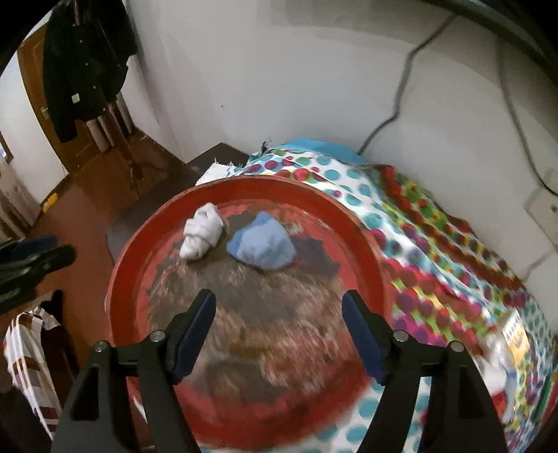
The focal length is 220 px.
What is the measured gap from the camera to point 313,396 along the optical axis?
0.170m

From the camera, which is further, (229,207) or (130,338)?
(229,207)

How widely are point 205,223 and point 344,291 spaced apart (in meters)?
0.183

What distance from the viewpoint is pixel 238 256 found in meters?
0.247

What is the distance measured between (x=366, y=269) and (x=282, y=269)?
9.8 cm

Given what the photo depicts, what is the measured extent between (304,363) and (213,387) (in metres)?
0.099

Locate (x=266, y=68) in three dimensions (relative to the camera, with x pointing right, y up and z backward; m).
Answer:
(-0.025, 0.351, -0.347)

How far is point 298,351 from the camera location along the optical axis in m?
0.199

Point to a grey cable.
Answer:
(401, 87)

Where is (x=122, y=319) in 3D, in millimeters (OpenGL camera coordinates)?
(-193, -103, -199)

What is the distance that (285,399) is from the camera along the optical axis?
0.170 m

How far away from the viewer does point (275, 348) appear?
0.202 meters

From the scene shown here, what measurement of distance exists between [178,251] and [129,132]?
8.347 feet

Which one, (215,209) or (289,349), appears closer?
(289,349)

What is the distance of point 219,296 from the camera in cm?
23.5

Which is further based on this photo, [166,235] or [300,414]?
[166,235]

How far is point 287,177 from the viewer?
0.306 metres

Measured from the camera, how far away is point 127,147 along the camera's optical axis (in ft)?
3.132
